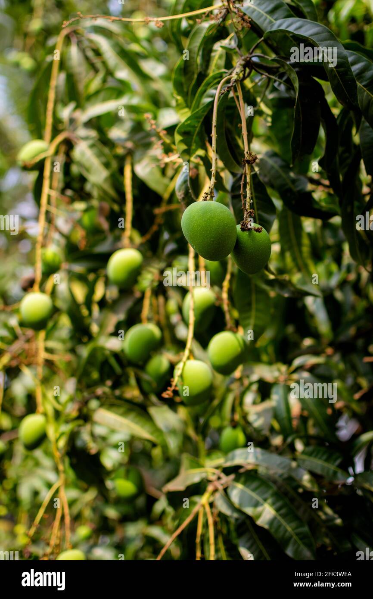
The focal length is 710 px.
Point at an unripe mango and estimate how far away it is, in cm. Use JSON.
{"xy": [209, 229], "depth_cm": 77.3}
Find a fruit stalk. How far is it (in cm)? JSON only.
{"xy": [213, 137], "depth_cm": 78.6}
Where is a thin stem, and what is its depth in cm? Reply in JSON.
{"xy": [145, 18], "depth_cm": 95.6}
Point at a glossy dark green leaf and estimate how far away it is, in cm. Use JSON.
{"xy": [324, 41], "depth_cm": 84.7}
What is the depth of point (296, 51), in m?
0.888
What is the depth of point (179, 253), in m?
1.300
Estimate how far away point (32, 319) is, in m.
1.234
